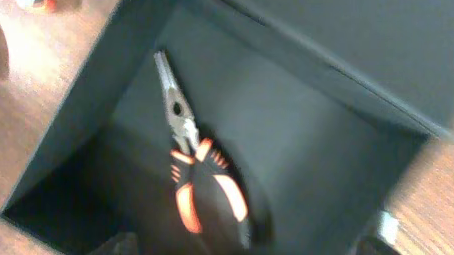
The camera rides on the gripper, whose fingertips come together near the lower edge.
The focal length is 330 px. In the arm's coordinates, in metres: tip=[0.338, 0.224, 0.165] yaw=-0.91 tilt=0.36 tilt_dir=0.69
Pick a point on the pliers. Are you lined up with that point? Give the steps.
Pliers: pixel (210, 194)
Going straight down, the gripper lands at: (249, 160)
Error right in the image ≈ -0.031 m
Error up in the image ≈ -0.029 m
Image right, in the arm's axes = (cos(yaw), sin(yaw)) = (cos(-0.91), sin(-0.91)) = (0.614, -0.790)
Image up, in the arm's axes = (-sin(yaw), cos(yaw)) = (0.790, 0.614)
Move = error right * image right + error up * image up = -0.031 * (0.614, -0.790) + (-0.029) * (0.790, 0.614) = (-0.042, 0.007) m
Target = tip + move = (0.338, 0.224) + (-0.042, 0.007) = (0.296, 0.231) m
Length of the move = sqrt((-0.042)^2 + 0.007^2) = 0.043 m
Lined up (within 0.02 m)? 0.043 >= 0.02, so no
